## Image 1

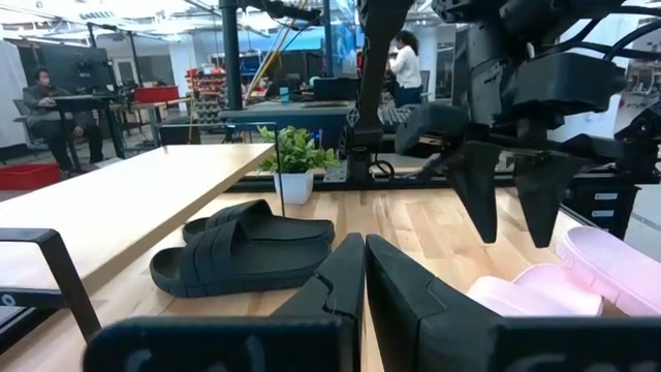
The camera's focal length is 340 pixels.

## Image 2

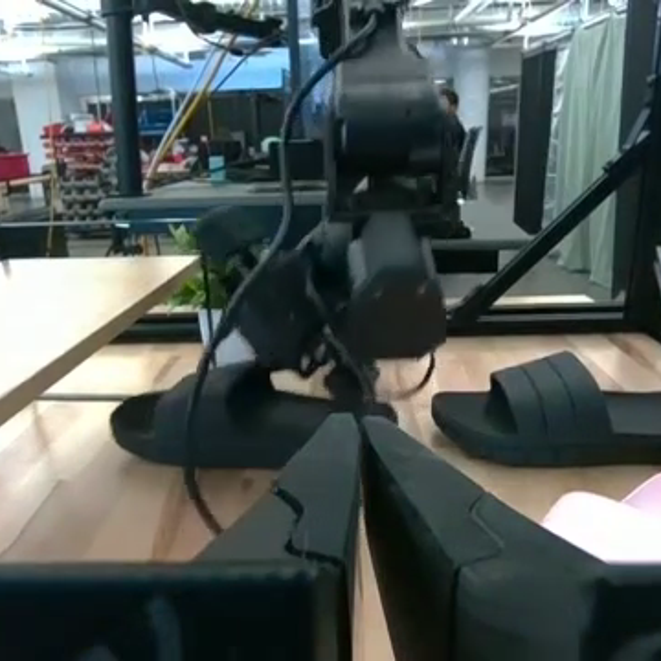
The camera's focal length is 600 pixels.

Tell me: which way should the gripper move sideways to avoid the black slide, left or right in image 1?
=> right
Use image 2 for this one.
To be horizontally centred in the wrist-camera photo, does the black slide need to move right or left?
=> left
